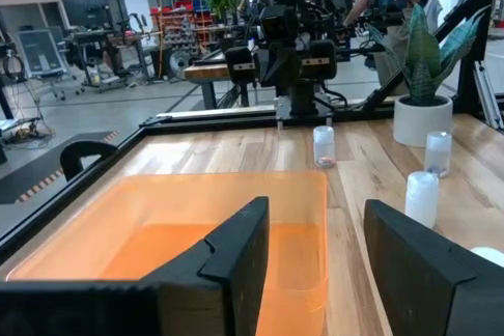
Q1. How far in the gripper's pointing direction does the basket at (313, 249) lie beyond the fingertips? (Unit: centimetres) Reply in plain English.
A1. Around 21.4 centimetres to go.

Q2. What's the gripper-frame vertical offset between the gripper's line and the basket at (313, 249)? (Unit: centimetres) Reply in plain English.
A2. The basket at (313, 249) is 16.2 centimetres down.

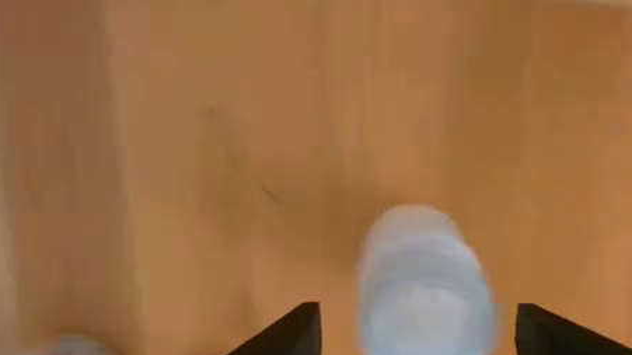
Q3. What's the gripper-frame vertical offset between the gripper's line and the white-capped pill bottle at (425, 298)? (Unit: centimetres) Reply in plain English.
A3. The white-capped pill bottle at (425, 298) is 0.8 centimetres up.

